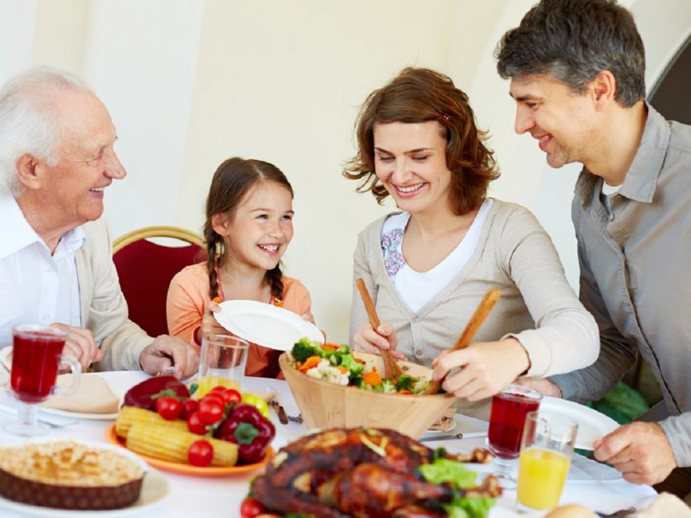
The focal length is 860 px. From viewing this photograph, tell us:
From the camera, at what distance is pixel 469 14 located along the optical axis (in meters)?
4.19

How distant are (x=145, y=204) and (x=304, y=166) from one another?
29.8 inches

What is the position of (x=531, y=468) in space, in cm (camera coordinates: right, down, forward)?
(29, 33, 134)

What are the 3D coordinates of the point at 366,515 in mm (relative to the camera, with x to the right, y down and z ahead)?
(25, 299, 1000)

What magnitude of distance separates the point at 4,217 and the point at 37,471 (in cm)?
114

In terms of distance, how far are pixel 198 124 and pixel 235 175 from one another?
0.78 metres

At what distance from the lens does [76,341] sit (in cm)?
188

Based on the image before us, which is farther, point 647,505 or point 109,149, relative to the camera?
point 109,149

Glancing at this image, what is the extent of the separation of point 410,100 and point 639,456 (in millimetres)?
1156

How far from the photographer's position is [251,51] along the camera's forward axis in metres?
3.69

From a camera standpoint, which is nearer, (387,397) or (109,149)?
(387,397)

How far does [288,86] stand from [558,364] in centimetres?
240

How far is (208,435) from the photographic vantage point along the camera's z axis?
4.50ft

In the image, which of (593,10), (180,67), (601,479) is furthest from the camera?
(180,67)

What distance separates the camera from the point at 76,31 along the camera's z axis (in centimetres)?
347

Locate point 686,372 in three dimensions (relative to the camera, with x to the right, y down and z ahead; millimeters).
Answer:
(865, 289, 2186)

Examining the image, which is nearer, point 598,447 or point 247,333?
point 598,447

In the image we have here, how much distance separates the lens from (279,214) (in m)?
2.89

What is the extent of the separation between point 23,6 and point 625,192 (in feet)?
7.73

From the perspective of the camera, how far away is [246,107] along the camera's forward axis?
12.2 ft

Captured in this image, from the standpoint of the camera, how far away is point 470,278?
7.82 ft

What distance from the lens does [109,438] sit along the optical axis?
1.40 metres

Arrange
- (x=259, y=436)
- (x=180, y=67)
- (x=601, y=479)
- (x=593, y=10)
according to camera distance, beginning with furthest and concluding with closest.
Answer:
(x=180, y=67) > (x=593, y=10) > (x=601, y=479) > (x=259, y=436)
